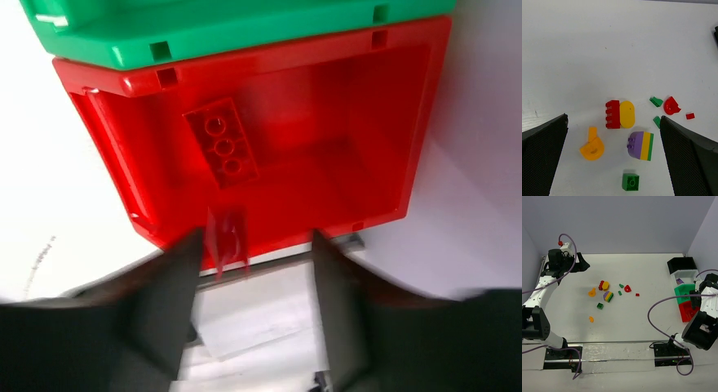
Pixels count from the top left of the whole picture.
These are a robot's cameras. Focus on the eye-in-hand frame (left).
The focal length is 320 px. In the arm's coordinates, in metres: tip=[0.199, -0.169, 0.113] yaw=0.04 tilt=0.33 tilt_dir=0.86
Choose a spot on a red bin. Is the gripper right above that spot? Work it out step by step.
Red bin: pixel (342, 163)
Spot straight below the gripper: (231, 148)
Gap right in the image ≈ 0.082 m
Gap up in the image ≈ -0.022 m
Image right, in the arm's axes = (cos(yaw), sin(yaw)) = (cos(0.04), sin(0.04)) = (0.999, 0.040)
Image up, in the arm's axes = (-sin(yaw), cos(yaw)) = (-0.040, 0.999)
Move = gap right × image right + gap up × image up = 0.082 × (0.999, 0.040) + (-0.022) × (-0.040, 0.999) = (0.083, -0.019) m
Goal = tip + move = (0.199, -0.169) + (0.083, -0.019) = (0.282, -0.188) m
Distance to move = √(0.083² + (-0.019)²) = 0.085 m
Lined up (within 0.02 m)? 0.085 ≥ 0.02, so no
